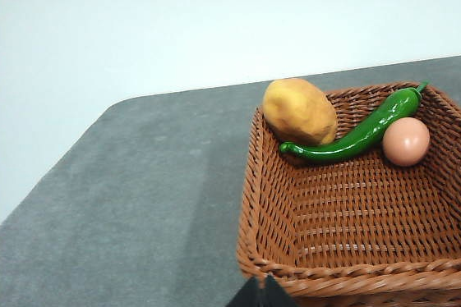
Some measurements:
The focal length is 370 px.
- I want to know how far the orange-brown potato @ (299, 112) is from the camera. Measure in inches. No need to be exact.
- It's roughly 14 in from the lens.
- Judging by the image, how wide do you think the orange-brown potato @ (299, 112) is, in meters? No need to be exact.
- I'd estimate 0.07 m.
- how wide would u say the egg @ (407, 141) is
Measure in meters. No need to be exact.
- 0.04 m wide.
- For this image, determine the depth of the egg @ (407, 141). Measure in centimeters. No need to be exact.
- 35 cm from the camera.
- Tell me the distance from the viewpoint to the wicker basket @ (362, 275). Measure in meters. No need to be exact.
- That's 0.20 m.
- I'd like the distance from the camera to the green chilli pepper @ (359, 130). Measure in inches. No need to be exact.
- It's 15 in away.
